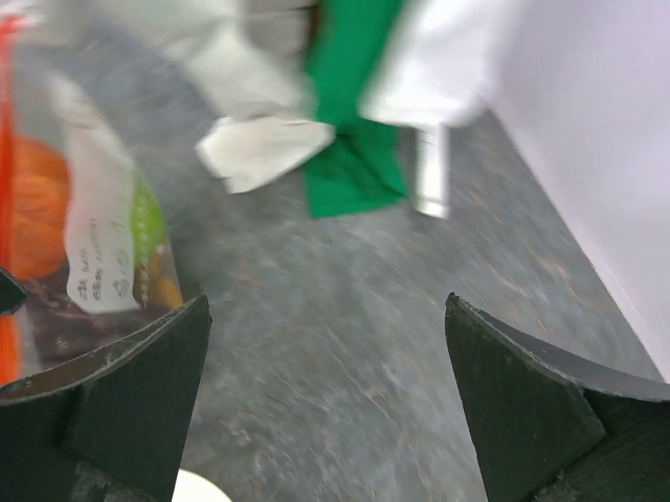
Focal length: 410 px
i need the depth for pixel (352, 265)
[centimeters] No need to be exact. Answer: 45
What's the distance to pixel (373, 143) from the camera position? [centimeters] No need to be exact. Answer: 41
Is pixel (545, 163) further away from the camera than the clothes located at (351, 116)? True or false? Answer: True
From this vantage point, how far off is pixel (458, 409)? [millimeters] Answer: 414
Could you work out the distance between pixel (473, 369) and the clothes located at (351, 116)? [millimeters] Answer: 158
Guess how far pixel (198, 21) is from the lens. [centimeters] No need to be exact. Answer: 31
